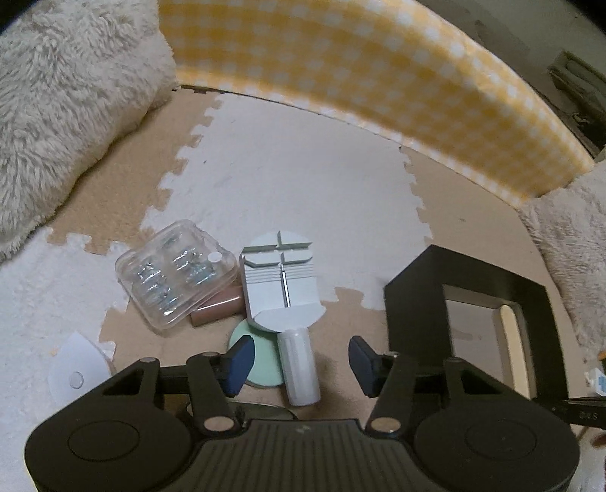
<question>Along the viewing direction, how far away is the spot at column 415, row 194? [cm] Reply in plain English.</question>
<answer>Looking through the camera, the spot at column 415, row 194 is about 35.0cm away.</answer>
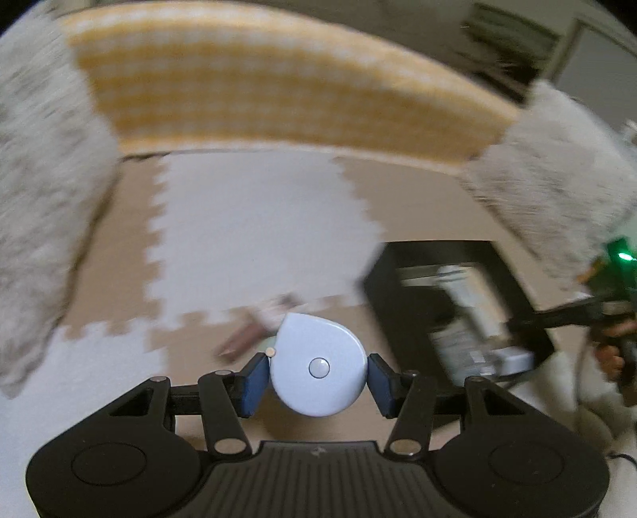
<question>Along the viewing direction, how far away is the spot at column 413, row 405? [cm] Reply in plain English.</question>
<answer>Looking through the camera, the spot at column 413, row 405 is about 8.0cm away.</answer>
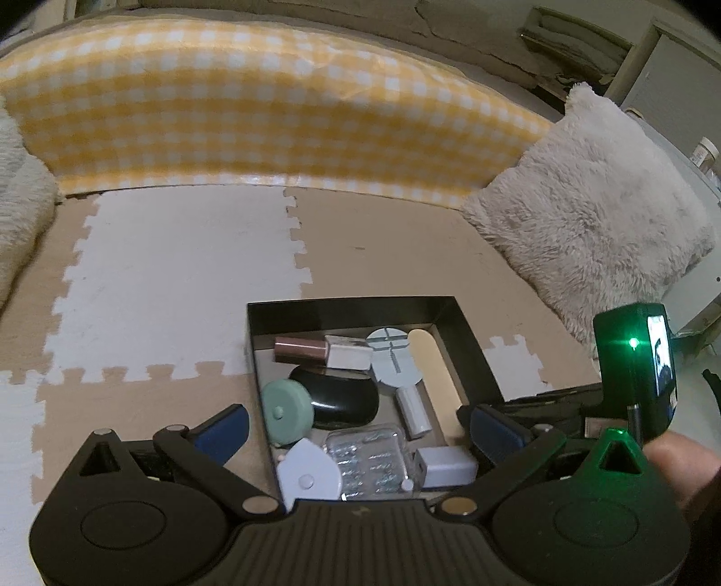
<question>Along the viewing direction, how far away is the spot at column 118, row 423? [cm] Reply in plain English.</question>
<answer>Looking through the camera, the spot at column 118, row 423 is about 22.4cm away.</answer>
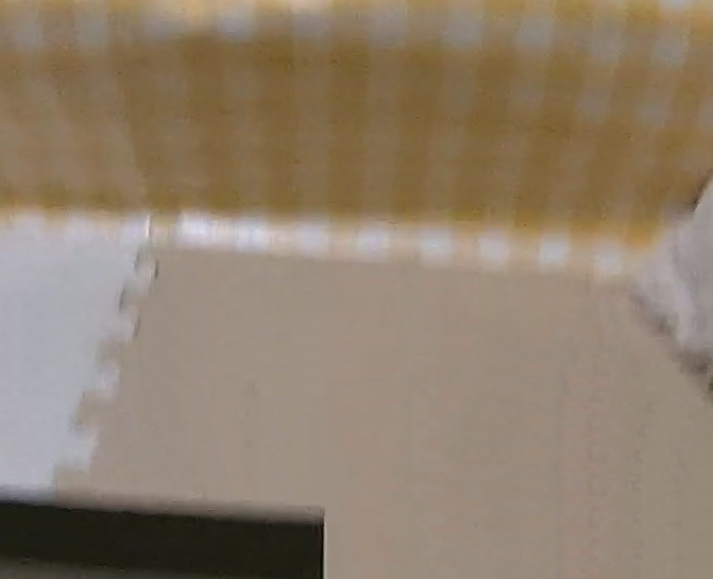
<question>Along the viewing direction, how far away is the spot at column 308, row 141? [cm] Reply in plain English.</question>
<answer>Looking through the camera, the spot at column 308, row 141 is about 47.2cm away.</answer>
